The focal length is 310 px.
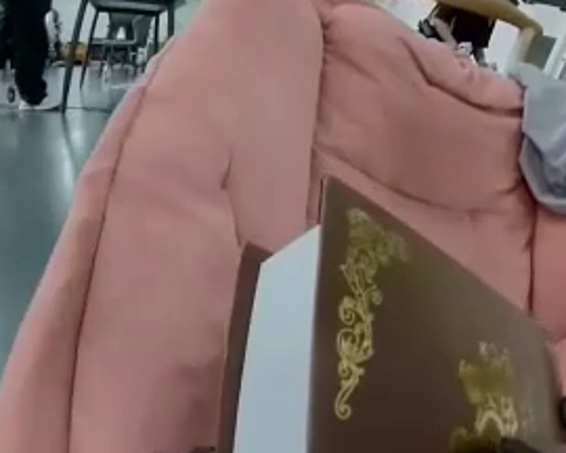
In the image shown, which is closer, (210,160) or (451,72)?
(210,160)

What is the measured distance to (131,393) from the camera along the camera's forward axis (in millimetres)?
126

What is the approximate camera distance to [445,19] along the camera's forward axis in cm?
189.4

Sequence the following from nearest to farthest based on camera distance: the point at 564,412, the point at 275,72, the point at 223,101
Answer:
the point at 564,412
the point at 223,101
the point at 275,72

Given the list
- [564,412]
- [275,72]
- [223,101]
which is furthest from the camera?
[275,72]

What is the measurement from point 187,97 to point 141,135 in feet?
0.139

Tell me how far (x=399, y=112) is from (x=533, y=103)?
20.6 centimetres

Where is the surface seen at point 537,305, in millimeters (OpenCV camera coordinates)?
(353, 100, 340)

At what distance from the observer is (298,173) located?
0.295 m

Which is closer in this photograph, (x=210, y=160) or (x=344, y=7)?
(x=210, y=160)

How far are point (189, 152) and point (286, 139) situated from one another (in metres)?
0.101

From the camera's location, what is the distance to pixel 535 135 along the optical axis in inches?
13.15

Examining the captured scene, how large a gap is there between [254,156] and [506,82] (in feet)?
1.201

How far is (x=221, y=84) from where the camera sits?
232 millimetres

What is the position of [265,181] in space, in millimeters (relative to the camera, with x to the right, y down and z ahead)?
(-14, -36, 256)

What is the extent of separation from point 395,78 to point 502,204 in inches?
8.82

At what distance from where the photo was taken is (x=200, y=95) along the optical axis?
0.219m

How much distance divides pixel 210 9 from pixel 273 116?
0.105m

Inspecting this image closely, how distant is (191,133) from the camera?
0.208m

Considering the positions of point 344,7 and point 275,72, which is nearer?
point 275,72

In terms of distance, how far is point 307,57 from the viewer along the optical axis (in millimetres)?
310

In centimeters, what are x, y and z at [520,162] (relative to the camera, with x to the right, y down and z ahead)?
(31.3, -10.1, 35.5)

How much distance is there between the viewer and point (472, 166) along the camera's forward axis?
0.358 metres
